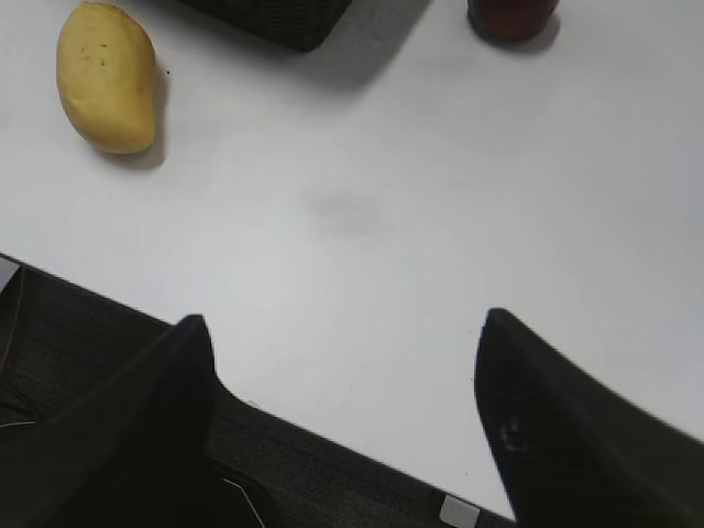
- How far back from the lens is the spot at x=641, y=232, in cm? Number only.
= 29.7
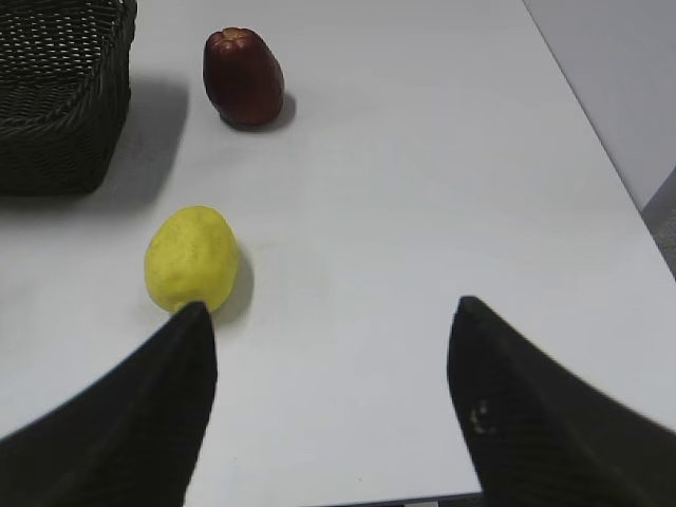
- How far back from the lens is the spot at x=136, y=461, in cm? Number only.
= 7.6
